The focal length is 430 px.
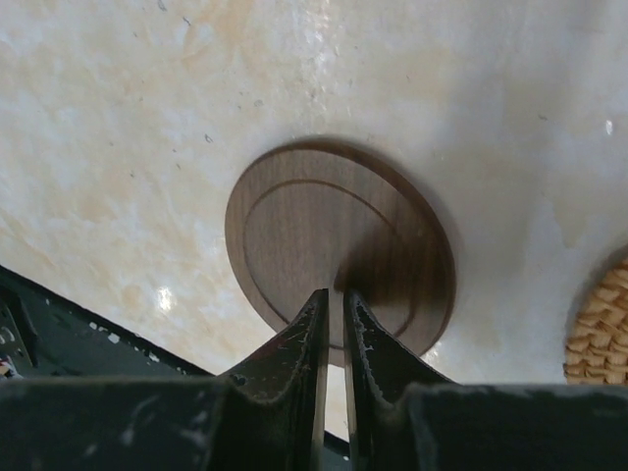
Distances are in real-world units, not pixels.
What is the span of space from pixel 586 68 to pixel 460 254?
6.0cm

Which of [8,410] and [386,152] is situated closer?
[8,410]

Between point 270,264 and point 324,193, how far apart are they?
0.136ft

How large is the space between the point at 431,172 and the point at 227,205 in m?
0.09

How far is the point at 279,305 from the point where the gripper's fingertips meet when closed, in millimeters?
32

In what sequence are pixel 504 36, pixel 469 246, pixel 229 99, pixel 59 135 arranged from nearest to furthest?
pixel 504 36, pixel 469 246, pixel 229 99, pixel 59 135

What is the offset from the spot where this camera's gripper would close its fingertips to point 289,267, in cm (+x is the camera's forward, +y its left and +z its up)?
(1.1, 1.7, 1.0)

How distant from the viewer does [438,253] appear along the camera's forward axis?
126 mm

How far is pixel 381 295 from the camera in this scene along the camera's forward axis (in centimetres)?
14.3

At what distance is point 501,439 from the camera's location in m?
0.03

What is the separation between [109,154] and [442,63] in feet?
0.50

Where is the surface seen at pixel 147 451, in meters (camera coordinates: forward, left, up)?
(0.031, 0.012, -0.015)

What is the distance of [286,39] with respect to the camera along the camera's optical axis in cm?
12.8

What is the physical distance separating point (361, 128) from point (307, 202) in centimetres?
3.1

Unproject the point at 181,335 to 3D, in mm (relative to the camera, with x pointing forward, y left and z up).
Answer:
(234, 71, -54)

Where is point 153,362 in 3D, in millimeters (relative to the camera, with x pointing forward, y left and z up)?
(260, 95, -76)

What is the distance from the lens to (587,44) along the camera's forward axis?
90mm

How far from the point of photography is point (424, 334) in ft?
0.46

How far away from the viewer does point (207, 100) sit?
0.15 metres

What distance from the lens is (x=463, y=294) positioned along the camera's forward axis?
0.439ft

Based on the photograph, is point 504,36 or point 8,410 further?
point 504,36

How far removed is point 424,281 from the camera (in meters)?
0.13

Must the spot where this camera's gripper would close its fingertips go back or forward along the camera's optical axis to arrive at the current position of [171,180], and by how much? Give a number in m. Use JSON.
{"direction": "forward", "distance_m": 0.033}

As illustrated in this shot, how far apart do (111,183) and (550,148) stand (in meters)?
0.18

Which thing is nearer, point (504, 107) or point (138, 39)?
point (504, 107)

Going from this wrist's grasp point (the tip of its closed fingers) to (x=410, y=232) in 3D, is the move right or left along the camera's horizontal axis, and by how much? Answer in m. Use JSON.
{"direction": "right", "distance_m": 0.021}

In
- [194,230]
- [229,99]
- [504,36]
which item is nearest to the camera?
[504,36]
